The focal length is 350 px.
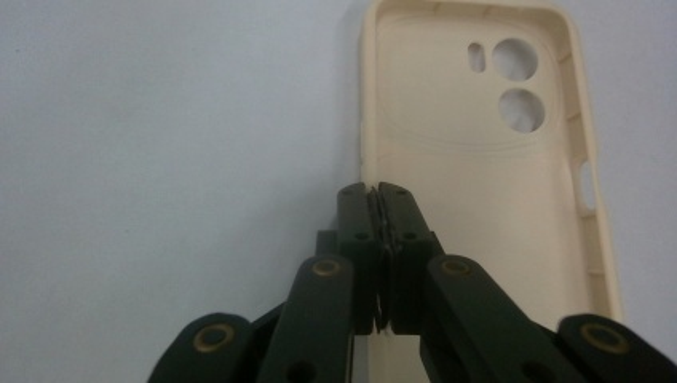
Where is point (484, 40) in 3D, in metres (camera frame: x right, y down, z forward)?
(0.053, -0.055, 0.125)

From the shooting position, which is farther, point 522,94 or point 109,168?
point 522,94

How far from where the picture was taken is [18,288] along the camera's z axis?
9.1cm

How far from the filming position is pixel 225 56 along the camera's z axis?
4.54 inches

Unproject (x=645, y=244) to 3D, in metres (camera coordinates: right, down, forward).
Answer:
(0.125, 0.022, 0.140)

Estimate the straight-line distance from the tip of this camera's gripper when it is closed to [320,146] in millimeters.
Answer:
28

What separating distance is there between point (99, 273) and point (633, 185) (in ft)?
0.65

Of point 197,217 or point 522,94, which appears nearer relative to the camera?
point 197,217

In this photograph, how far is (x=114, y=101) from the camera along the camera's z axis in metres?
0.10

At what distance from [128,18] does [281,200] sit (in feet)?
0.25

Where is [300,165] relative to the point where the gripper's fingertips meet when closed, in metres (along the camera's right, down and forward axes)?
(-0.022, -0.016, 0.001)

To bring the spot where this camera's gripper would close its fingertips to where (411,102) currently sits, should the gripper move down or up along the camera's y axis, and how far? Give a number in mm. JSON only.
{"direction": "up", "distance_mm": 37}

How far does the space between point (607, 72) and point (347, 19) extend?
12.0 cm

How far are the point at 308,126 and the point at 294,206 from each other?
0.091 ft

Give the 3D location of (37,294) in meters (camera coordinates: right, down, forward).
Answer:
(-0.080, 0.027, 0.092)

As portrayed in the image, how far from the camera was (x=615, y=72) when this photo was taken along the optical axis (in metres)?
0.15

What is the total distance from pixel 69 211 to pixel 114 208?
0.01 metres

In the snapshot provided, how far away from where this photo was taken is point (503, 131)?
119mm

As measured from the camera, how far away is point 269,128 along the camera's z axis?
0.11 meters

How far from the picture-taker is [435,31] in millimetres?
123

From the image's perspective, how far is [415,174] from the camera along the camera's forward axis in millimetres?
110

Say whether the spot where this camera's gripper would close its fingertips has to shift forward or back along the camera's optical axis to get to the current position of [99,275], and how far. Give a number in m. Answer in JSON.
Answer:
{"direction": "back", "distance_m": 0.018}

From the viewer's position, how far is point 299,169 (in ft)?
0.37

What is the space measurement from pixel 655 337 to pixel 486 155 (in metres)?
0.10
